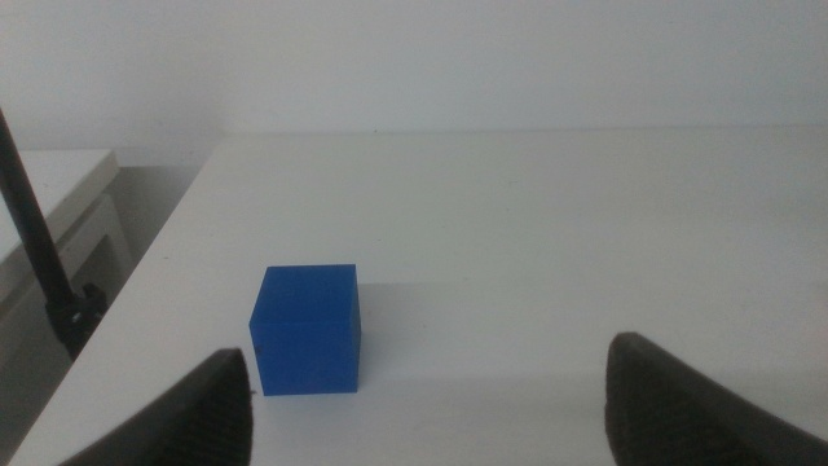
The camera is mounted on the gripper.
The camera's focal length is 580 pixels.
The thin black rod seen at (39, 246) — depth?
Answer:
17.6 inches
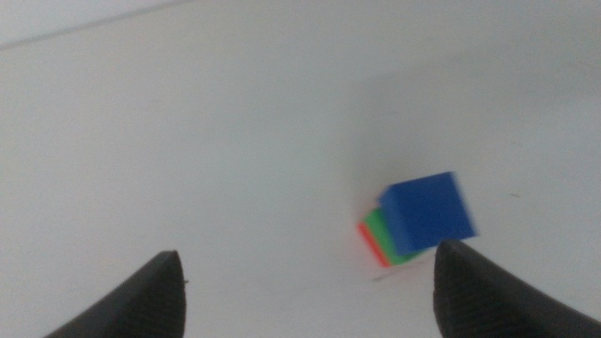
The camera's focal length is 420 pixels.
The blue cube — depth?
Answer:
12.6 inches
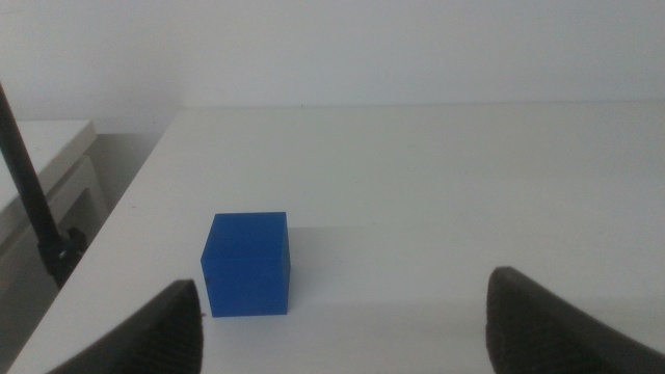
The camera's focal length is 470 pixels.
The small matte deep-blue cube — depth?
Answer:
11.8 inches
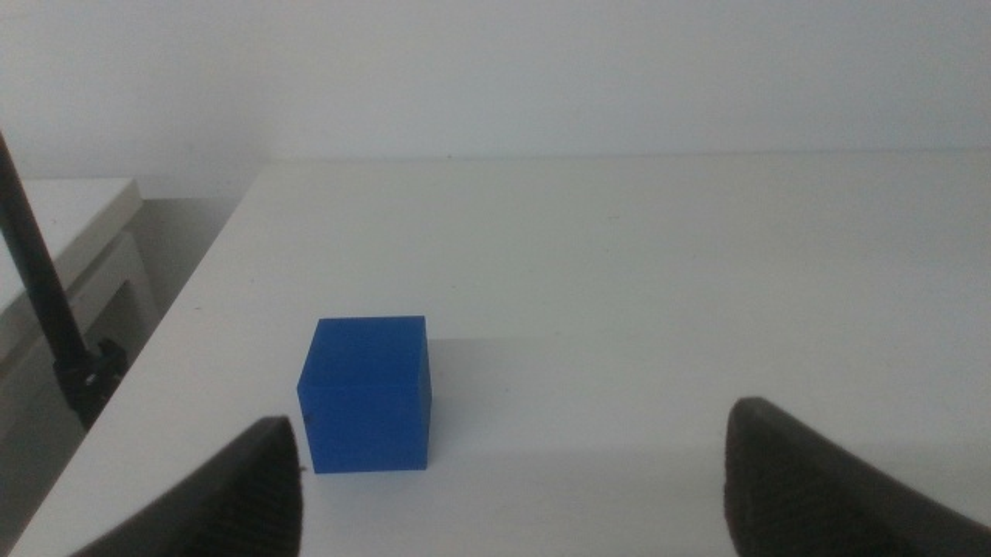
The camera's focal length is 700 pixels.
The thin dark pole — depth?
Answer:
17.5 inches
